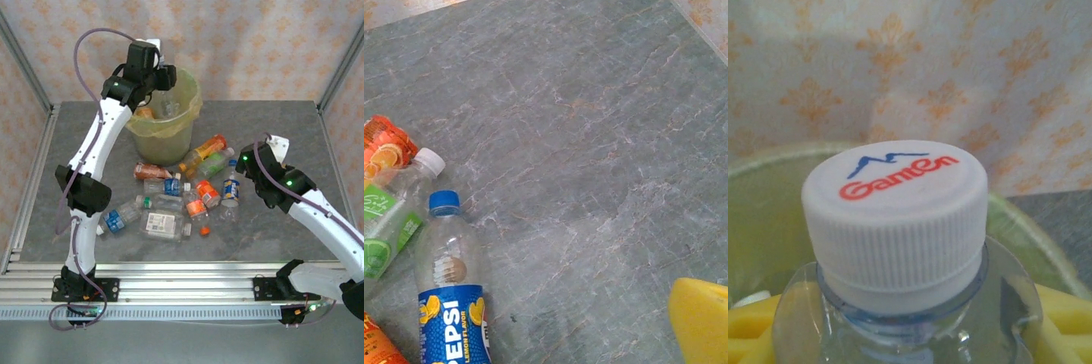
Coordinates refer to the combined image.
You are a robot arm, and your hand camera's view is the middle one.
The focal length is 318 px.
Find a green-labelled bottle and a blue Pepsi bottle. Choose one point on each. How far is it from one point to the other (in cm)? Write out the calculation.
Green-labelled bottle: at (370, 233), depth ≈ 29.0 cm
Blue Pepsi bottle: at (451, 289), depth ≈ 26.0 cm
Gap across the image ≈ 9.0 cm
Depth gap = 29.0 − 26.0 = 3.0 cm
Distance = √(gap across the image² + depth gap²) = √(9.0² + 3.0²) = 9.5 cm
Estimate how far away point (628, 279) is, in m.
0.305
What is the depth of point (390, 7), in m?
0.487
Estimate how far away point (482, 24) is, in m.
0.484
